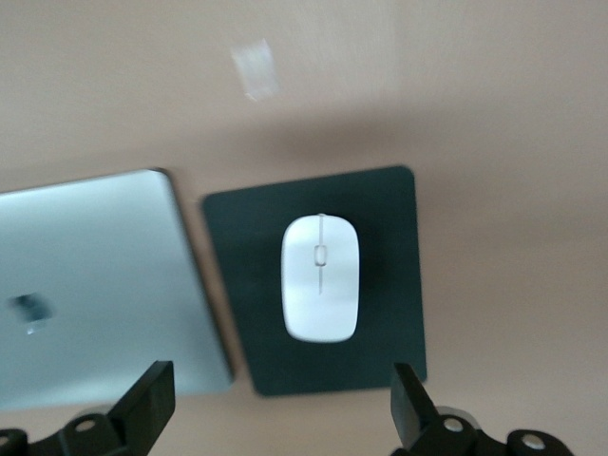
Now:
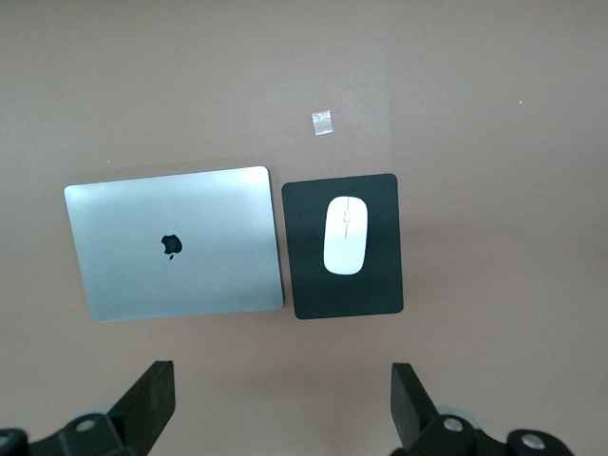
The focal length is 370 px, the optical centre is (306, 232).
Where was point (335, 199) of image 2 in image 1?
[298, 221]
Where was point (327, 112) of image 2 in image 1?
[262, 45]
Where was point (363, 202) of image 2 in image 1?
[349, 225]
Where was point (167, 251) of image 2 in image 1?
[24, 319]
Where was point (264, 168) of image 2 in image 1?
[157, 173]
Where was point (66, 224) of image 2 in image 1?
out of view
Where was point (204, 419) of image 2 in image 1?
out of view
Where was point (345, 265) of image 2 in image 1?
[325, 330]
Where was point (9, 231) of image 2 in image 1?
out of view
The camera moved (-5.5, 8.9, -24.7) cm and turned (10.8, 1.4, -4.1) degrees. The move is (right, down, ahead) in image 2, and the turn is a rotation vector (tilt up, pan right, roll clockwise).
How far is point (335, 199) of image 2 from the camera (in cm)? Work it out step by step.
Same point in image 1: (298, 221)
Lens distortion: small
Without the rotation = (298, 221) rotated by (-10.8, -1.4, 4.1) degrees = (287, 290)
Disparity in y = 290 - 199 = 91 px
Pixels from centre = 290 - 232 = 58 px
Depth = (focal length * move down - pixels from centre * move ahead) / disparity = (370 * 8.9 - 58 * (-24.7)) / 91 = (3293 - (-1432.6)) / 91 = 4725.6 / 91 = 51.9 cm
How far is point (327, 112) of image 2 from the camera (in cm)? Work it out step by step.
Same point in image 1: (262, 45)
Lens distortion: small
Without the rotation = (262, 45) rotated by (-10.8, -1.4, 4.1) degrees = (266, 123)
Disparity in x = 266 - 327 = -61 px
Pixels from centre = 266 - 306 = -40 px
Depth = (focal length * move right - pixels from centre * move ahead) / disparity = (370 * (-5.5) - (-40) * (-24.7)) / (-61) = (-2035 - 988) / (-61) = -3023 / (-61) = 49.6 cm
